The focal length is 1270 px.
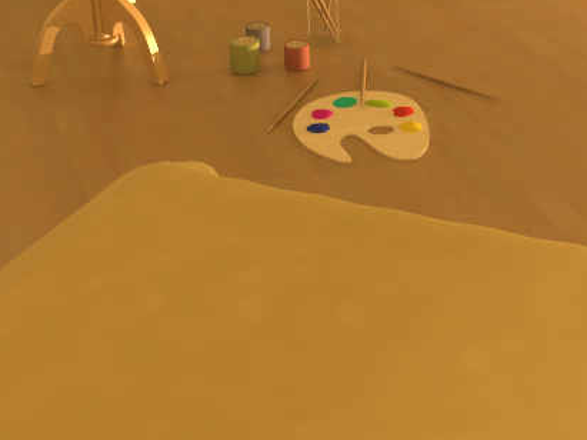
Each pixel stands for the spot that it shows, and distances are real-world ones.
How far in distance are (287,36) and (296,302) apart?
2006 mm

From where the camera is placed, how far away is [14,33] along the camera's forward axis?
11.0 ft

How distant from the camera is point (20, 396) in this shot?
1197mm

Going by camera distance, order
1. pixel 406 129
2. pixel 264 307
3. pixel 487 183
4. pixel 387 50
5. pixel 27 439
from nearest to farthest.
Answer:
pixel 27 439, pixel 264 307, pixel 487 183, pixel 406 129, pixel 387 50

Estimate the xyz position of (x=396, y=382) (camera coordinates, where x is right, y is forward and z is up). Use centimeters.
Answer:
(10, 120, -15)

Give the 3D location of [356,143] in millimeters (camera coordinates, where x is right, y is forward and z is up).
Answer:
(131, 2668, 161)

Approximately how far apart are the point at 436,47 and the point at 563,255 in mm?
1815

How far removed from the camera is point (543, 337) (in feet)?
4.13

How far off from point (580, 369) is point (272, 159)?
4.79ft

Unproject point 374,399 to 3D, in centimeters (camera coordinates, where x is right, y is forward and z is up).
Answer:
(7, 118, -16)

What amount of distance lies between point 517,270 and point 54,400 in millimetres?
511

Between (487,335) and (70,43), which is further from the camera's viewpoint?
(70,43)

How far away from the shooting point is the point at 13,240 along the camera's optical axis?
2.34 metres

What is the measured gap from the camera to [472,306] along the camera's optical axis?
1.31m

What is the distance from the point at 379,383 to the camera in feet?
3.93

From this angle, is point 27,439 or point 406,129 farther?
point 406,129

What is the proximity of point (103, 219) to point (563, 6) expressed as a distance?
2.17 meters

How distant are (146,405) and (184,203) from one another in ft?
1.32

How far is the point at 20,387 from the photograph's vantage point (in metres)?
1.21

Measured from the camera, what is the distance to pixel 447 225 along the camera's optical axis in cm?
146

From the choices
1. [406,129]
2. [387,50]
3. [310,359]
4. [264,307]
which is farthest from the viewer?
[387,50]

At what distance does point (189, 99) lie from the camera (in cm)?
291

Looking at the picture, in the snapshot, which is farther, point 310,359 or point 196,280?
point 196,280
